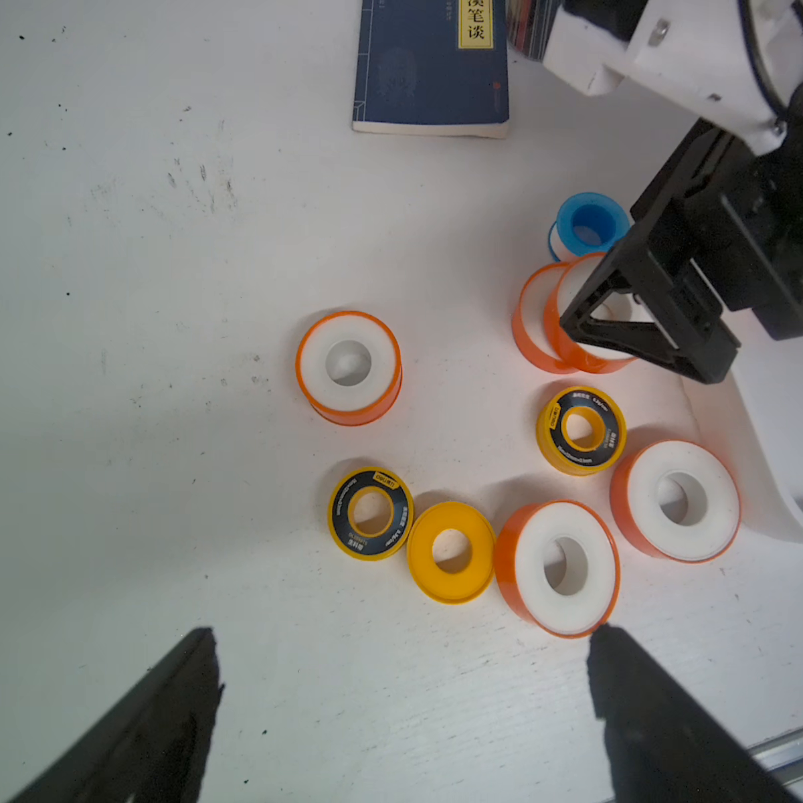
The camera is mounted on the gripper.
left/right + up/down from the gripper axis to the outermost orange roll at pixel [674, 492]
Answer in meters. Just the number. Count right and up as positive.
[0.174, -0.105]
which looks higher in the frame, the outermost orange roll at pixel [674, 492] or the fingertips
The outermost orange roll at pixel [674, 492]
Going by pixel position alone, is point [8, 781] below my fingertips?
Yes
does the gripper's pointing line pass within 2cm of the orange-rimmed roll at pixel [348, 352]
No
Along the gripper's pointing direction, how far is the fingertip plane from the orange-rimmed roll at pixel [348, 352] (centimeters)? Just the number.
22.9
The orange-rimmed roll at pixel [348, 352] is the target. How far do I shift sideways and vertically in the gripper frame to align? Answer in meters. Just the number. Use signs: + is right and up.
[-0.049, -0.028]
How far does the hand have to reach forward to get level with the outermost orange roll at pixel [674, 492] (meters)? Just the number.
0.183
